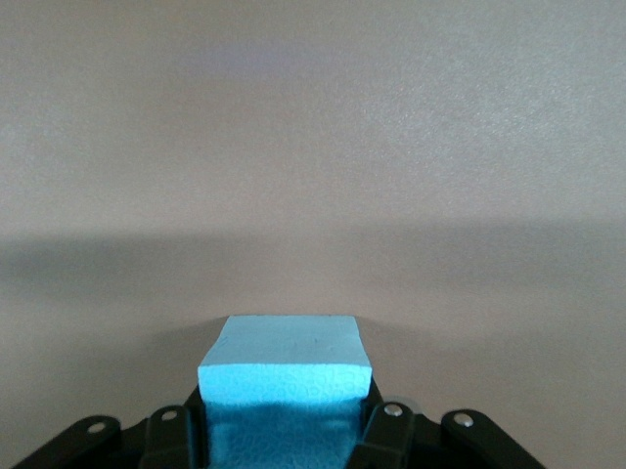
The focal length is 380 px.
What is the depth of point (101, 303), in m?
0.180
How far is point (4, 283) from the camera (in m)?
0.178
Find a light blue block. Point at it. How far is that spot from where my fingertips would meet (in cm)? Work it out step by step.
Where the fingertips would meet: pixel (290, 373), depth ≈ 16.4 cm
Light blue block: pixel (284, 380), depth ≈ 12.3 cm
Forward = object depth − fingertip depth = 12.3 − 16.4 = -4.1 cm
Right of the fingertips ≈ 0.1 cm
Down from the fingertips ≈ -1.3 cm
Straight-line distance = √(forward² + right² + down²) = √((-4.1)² + 0.1² + (-1.3)²) = 4.3 cm
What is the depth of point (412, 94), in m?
0.168
